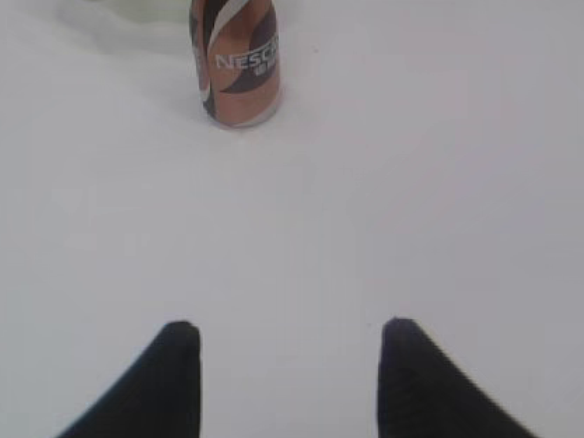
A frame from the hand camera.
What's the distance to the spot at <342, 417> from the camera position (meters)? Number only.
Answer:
0.353
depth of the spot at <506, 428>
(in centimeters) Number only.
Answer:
8.6
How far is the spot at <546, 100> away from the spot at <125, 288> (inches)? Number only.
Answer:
12.3
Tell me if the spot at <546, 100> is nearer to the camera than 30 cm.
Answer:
no
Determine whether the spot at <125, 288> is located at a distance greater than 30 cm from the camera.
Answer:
yes
